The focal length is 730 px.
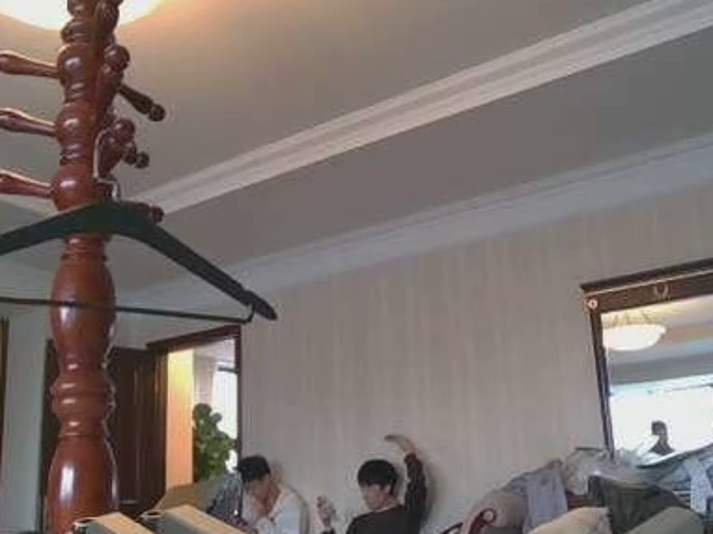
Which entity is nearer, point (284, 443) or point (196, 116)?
point (196, 116)

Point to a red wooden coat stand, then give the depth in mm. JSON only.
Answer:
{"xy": [86, 337], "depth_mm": 923}

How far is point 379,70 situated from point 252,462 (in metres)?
2.369

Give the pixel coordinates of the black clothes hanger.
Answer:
[81, 251]

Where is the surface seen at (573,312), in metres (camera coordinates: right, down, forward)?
(1.109, 0.235, 3.684)

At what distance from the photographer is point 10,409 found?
5.147 metres

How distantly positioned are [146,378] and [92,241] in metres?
4.584

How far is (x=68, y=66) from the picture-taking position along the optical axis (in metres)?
1.022

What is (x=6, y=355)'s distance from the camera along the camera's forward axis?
5.341m

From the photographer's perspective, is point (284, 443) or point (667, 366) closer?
point (667, 366)

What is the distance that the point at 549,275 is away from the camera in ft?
12.487

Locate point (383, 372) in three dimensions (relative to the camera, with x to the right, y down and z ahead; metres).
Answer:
(0.160, 0.622, 4.254)

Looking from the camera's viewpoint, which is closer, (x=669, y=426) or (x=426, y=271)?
(x=669, y=426)

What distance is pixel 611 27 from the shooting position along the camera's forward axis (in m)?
2.817

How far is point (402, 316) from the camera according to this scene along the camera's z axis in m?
4.274

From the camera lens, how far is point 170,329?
212.27 inches

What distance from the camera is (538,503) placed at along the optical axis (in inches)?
119.58

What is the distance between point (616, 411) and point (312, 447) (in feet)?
6.132

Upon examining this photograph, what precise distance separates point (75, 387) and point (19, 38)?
2.448 metres
